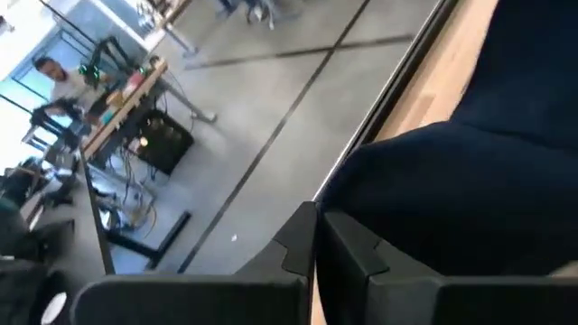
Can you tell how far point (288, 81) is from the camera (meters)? 2.53 m.
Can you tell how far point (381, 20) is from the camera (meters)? 2.17 m.
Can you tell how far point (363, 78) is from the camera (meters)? 1.92 m.
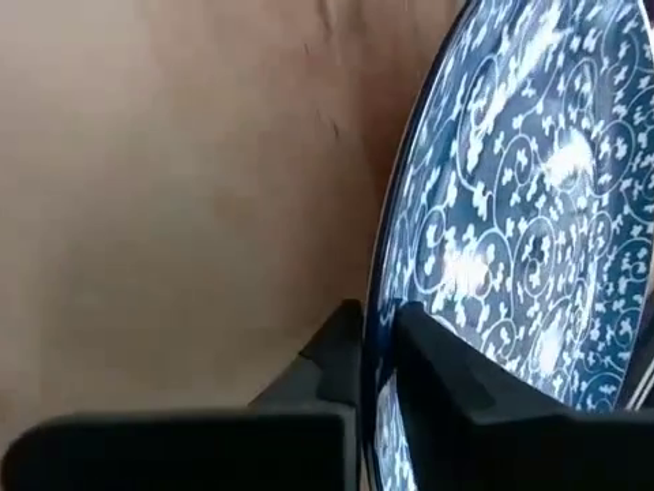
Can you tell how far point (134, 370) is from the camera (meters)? 0.09 m.
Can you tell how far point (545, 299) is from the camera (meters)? 0.18 m.
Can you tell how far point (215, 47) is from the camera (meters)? 0.09 m.
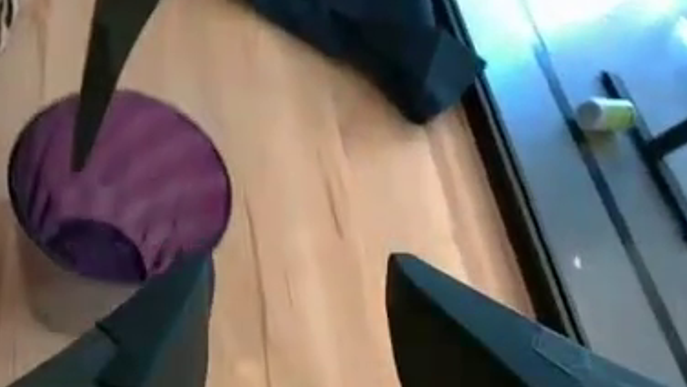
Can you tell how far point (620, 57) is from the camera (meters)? 2.73 m.
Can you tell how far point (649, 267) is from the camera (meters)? 2.07 m.
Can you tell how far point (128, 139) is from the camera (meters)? 0.26 m.
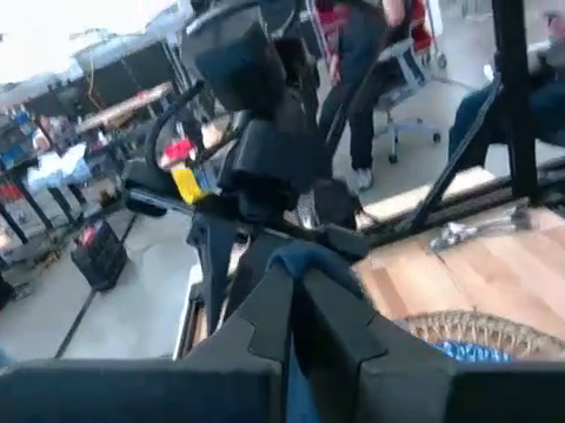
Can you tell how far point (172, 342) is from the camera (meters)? 2.04 m.
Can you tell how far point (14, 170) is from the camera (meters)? 3.62 m.
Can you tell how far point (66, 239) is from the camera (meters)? 3.97 m.
